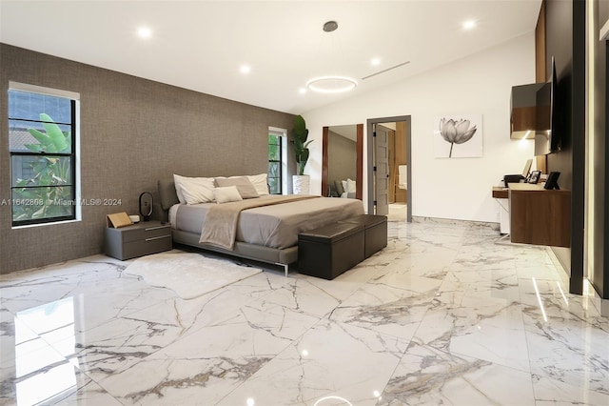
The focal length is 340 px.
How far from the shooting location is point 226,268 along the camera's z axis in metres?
3.84

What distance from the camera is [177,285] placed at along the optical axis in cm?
327

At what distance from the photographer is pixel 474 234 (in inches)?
221

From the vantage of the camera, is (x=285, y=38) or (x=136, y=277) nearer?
(x=136, y=277)

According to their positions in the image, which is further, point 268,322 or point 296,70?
point 296,70

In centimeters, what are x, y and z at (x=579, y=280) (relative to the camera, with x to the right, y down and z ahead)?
(234, 66, 288)

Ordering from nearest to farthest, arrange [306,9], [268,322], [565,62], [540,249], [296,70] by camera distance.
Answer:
[268,322] → [565,62] → [306,9] → [540,249] → [296,70]

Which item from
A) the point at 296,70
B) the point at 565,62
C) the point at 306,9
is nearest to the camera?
the point at 565,62

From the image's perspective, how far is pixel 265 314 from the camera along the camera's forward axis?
2.59 m

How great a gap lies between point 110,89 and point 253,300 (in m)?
3.58

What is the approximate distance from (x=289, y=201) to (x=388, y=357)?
3.20 m

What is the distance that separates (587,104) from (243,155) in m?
5.25

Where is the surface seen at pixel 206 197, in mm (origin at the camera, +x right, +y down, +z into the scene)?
(-1464, -78, 5020)

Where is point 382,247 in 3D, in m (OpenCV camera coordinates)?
(1.06, 0.61, 4.62)

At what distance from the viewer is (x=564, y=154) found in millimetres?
3326

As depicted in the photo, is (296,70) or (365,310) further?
(296,70)

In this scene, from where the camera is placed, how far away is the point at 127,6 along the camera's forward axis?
331 cm

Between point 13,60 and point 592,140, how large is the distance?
19.2 ft

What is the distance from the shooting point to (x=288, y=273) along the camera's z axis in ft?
12.1

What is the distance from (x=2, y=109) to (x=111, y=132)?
44.8 inches

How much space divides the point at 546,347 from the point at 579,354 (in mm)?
160

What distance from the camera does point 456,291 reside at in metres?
3.06

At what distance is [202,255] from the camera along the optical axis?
14.6 ft
